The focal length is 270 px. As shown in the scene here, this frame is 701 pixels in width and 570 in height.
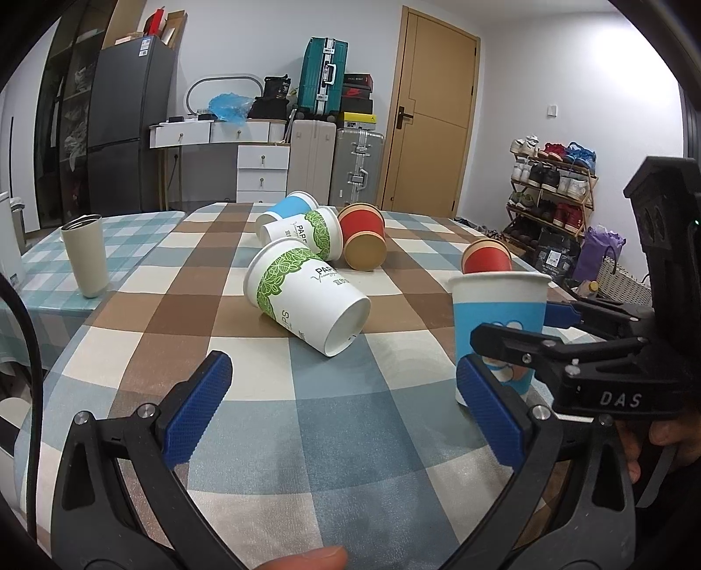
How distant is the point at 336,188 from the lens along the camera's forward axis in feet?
6.257

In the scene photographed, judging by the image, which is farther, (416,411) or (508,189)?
(508,189)

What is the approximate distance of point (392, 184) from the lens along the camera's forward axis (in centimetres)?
264.9

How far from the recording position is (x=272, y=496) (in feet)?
0.338

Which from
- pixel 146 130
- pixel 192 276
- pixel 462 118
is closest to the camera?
pixel 192 276

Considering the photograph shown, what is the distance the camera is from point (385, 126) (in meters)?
2.354

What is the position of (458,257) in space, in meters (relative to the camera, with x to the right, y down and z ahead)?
(0.204, -0.041, 0.456)

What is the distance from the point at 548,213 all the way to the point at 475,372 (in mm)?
2159

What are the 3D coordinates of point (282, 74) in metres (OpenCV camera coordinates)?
(-0.533, -1.755, 1.769)

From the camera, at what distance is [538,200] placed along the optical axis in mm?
1665

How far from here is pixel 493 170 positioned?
2.450 meters

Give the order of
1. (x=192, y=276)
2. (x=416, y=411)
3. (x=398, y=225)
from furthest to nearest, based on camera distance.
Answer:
(x=398, y=225)
(x=192, y=276)
(x=416, y=411)

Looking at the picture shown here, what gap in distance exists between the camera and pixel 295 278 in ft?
0.647

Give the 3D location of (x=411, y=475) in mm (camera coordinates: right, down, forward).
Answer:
(38, 113, 123)

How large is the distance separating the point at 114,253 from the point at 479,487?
2.319ft

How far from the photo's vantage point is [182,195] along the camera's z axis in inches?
78.34

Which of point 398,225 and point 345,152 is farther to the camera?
point 345,152

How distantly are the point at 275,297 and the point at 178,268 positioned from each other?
0.621 ft

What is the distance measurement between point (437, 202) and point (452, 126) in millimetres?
949

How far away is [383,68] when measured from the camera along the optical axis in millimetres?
2058

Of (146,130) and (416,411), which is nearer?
(416,411)

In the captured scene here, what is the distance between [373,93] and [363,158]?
98.6 cm

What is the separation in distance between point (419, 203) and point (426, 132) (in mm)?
812
